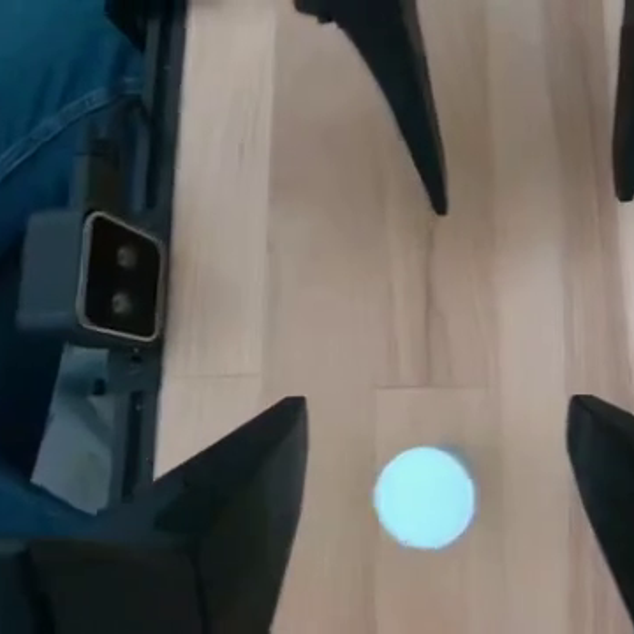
I'd like to know the width of the white cap. I need it in centimeters. Leave out the unit.
2.7

So how far away from us is the white cap in this picture in centimeters? Leave out the unit.
15.1

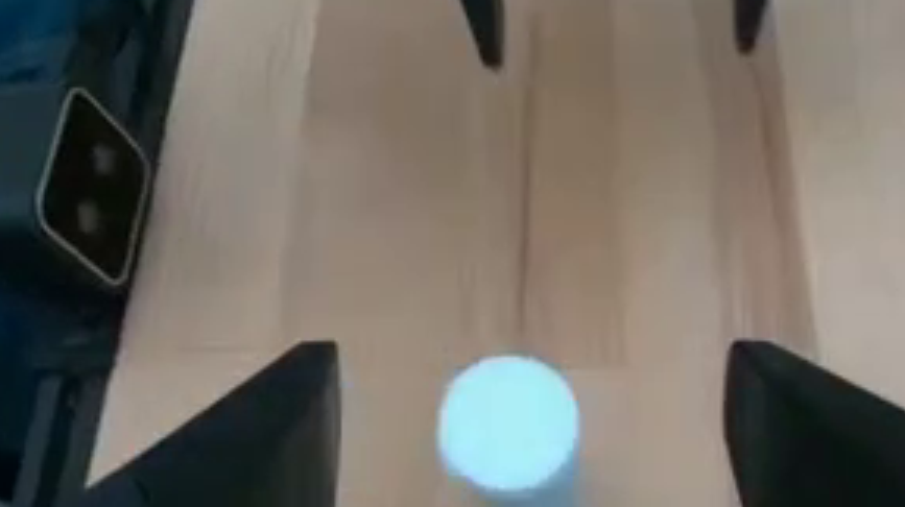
So how far away from us is the white cap in this picture in centimeters? Leave out the unit.
18.8

